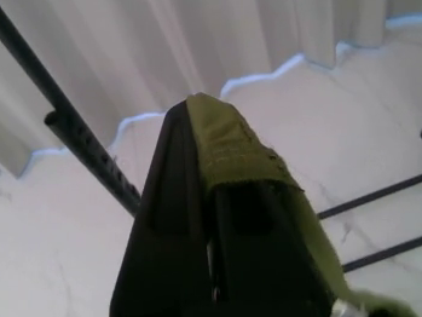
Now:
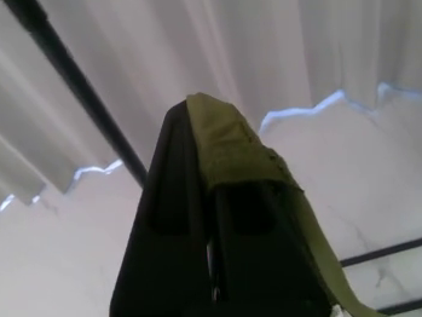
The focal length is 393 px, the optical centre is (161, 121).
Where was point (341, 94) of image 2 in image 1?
[301, 57]
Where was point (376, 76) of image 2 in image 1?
[333, 36]
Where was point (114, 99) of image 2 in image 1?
[61, 67]
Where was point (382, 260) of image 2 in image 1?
[347, 214]
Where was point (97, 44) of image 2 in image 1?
[36, 2]
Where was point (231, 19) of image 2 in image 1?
out of view
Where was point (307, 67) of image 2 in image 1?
[261, 25]
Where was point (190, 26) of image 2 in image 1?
out of view
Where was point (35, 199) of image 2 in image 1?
out of view
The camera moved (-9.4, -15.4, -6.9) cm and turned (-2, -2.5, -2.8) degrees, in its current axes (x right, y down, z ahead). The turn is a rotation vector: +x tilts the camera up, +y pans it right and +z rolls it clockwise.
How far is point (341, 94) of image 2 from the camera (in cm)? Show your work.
Same point in image 1: (301, 57)
Lens distortion: small
Corrected for the turn = (301, 57) rotated by (2, 2.5, 2.8) degrees = (325, 49)
Shift in y = 49 − 94 = -45 px
Pixels from centre = 49 − 121 = -72 px
Depth = (focal length × move down − pixels from centre × move ahead) ÷ shift = (393 × (-15.4) − (-72) × (-6.9)) ÷ (-45) = (-6052.2 − 496.8) ÷ (-45) = -6549 ÷ (-45) = 145.5 cm
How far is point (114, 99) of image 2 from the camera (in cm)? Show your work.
Same point in image 1: (61, 67)
Lens distortion: small
Corrected for the turn = (61, 67) rotated by (2, 2.5, 2.8) degrees = (82, 49)
Shift in y = 49 − 99 = -50 px
Pixels from centre = 49 − 121 = -72 px
Depth = (focal length × move down − pixels from centre × move ahead) ÷ shift = (393 × (-15.4) − (-72) × (-6.9)) ÷ (-50) = (-6052.2 − 496.8) ÷ (-50) = -6549 ÷ (-50) = 131.0 cm
